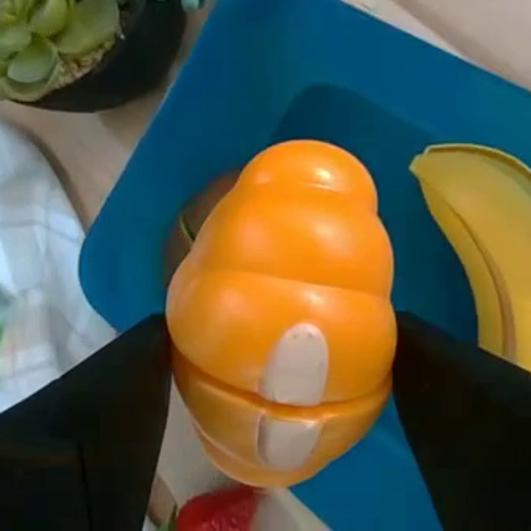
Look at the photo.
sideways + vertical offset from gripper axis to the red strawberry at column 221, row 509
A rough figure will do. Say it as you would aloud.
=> Left by two centimetres and down by twelve centimetres.
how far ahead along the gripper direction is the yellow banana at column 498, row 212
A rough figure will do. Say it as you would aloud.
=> Six centimetres.
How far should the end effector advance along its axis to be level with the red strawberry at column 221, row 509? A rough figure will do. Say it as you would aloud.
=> Six centimetres.
